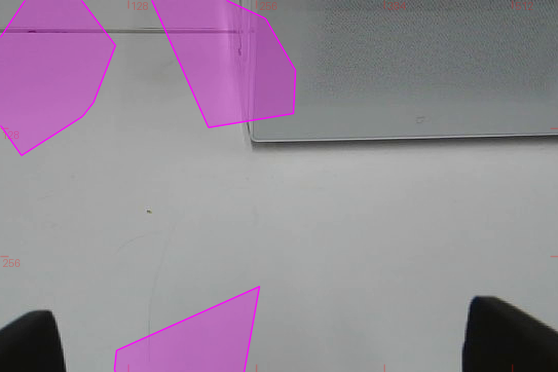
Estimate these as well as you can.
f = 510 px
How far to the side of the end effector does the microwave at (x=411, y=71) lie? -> Right 14.5 cm
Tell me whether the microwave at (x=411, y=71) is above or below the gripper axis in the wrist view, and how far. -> Up 3.6 cm
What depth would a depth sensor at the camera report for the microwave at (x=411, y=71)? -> 48.4 cm
